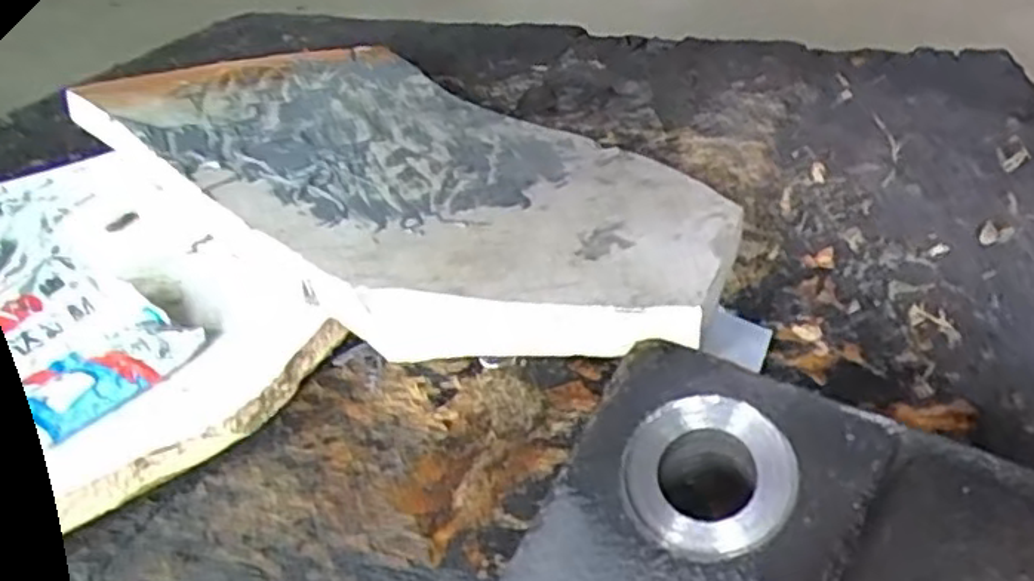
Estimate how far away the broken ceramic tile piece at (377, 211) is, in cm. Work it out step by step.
Edges: (81, 86), (758, 369)
Real span: about 20.2 cm
Span in the image = sqrt((758 - 81)^2 + (369 - 86)^2) = 734 px
Focal length: about 860 px
Depth = focal length * real span / span in the image = 860 * 20.2 / 734 = 23.7 cm
